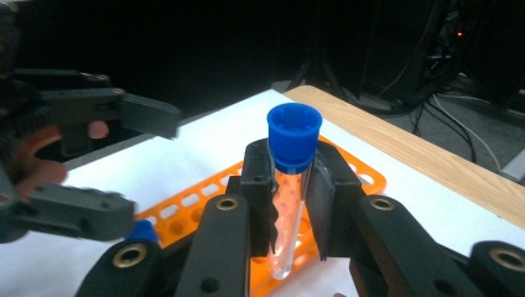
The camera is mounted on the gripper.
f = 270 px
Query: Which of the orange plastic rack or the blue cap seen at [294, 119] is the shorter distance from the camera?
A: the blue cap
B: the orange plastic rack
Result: A: the blue cap
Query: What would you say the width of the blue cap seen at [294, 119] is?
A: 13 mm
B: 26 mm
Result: A: 13 mm
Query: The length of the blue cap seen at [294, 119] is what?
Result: 20 mm
